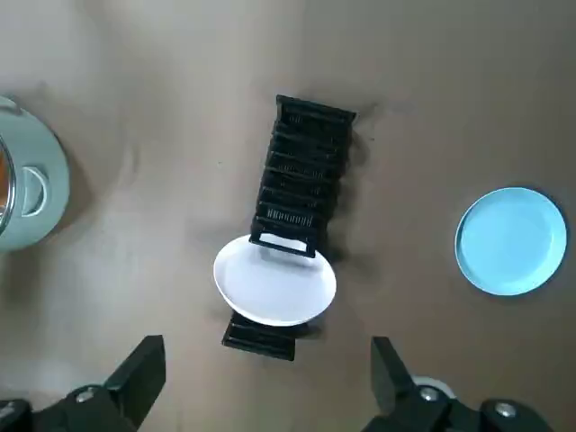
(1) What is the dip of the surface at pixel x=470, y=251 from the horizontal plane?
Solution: 1°.
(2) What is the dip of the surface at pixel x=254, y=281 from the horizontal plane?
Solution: 72°.
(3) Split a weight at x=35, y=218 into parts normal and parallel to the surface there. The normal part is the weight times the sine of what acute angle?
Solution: 1°.
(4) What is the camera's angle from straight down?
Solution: 7°.
